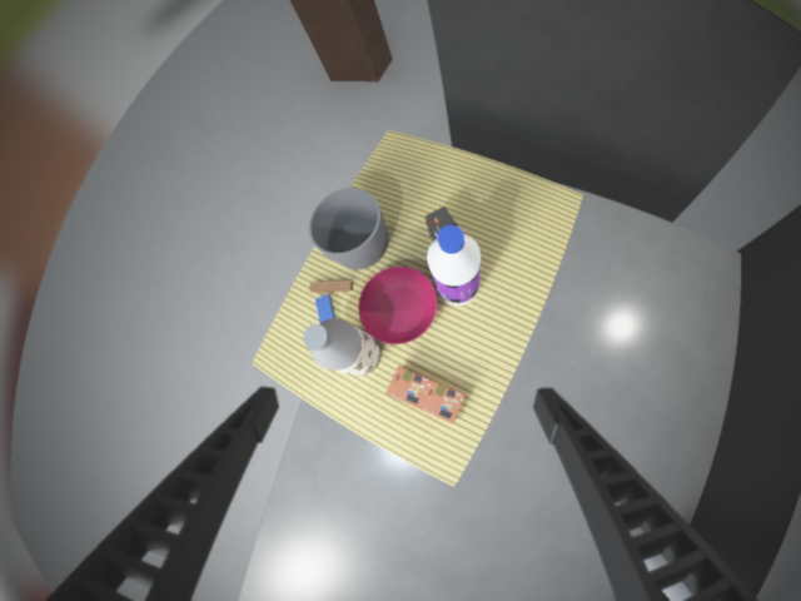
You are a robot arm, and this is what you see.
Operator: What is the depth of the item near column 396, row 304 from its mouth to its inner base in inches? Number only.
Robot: 1.3
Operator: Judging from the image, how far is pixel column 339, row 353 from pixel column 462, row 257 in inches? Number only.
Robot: 7.2
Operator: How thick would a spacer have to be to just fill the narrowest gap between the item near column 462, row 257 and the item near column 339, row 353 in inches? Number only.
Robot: 4.8
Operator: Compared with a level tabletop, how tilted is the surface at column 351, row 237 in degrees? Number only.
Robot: 0
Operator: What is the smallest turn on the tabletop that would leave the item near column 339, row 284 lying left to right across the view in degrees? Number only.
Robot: 2
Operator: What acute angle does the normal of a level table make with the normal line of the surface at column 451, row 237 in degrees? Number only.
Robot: 0
